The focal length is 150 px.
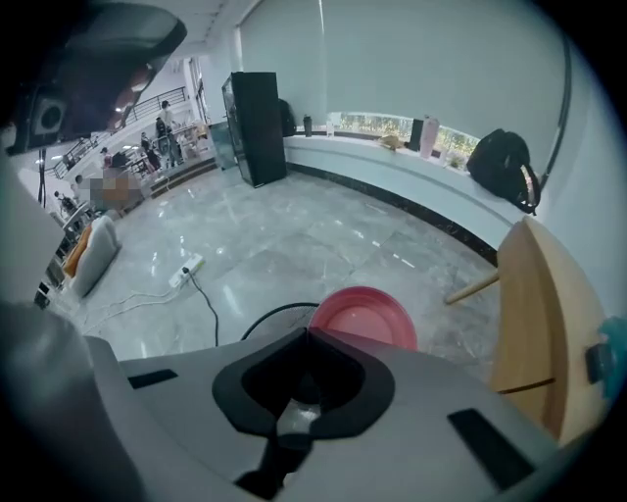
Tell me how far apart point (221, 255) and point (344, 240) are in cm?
65.9

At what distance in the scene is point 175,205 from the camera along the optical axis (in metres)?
1.334

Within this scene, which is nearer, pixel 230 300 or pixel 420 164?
pixel 230 300

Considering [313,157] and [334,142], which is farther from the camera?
[313,157]

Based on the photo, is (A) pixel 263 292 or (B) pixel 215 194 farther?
(B) pixel 215 194

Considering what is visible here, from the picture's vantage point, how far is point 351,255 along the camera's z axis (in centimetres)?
68.4

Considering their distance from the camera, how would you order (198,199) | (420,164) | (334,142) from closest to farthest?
1. (420,164)
2. (334,142)
3. (198,199)

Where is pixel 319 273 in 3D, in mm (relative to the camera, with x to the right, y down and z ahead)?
(40, 82, 623)

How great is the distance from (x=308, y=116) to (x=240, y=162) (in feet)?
2.866

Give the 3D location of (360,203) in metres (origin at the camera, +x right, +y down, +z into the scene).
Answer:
(0.363, -0.369, 1.021)

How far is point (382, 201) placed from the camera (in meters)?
1.040

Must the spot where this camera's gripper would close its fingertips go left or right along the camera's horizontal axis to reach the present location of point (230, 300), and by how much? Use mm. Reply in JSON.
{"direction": "left", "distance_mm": 318}

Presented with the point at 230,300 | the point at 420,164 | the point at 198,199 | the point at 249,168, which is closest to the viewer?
the point at 230,300

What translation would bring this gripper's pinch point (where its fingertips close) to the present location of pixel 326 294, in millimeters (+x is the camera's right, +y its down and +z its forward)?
(69, 104, 448)

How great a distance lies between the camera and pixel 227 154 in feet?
6.286

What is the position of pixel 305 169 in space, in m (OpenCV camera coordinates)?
(-0.058, -0.928, 1.490)

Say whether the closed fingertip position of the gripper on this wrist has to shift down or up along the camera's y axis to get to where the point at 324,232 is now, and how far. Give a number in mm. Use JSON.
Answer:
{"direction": "up", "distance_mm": 168}

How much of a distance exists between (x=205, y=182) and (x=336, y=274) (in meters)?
2.275

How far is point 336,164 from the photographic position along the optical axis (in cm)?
116.0

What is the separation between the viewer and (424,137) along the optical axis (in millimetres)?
616

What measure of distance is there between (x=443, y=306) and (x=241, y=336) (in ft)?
2.586

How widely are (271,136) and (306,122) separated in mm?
406

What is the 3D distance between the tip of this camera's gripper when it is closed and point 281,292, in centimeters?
48.4

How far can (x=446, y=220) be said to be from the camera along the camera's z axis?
0.732 m

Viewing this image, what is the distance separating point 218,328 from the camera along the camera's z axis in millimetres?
465

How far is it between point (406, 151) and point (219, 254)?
52.02 inches

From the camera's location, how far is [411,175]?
765 mm
